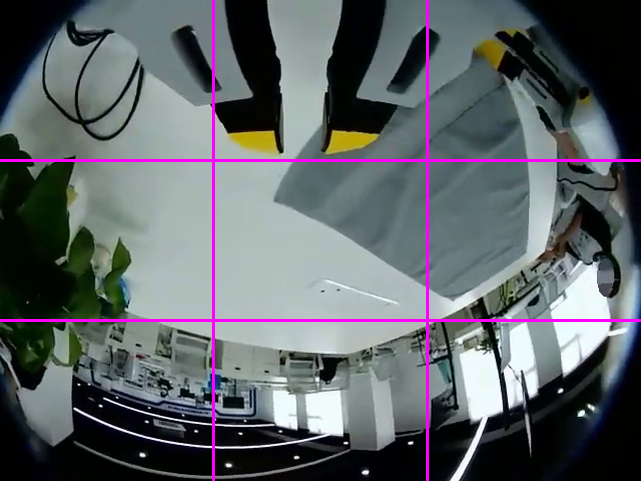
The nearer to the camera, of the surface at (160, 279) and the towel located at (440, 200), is the towel located at (440, 200).
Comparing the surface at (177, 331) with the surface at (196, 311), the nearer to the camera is the surface at (196, 311).
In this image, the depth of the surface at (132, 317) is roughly 162.0cm.
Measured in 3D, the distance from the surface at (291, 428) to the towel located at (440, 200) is 762.3cm.
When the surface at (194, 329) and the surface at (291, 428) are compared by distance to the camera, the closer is the surface at (194, 329).
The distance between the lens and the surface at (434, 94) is 15.0cm.
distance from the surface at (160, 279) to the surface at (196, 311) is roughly 17.7cm
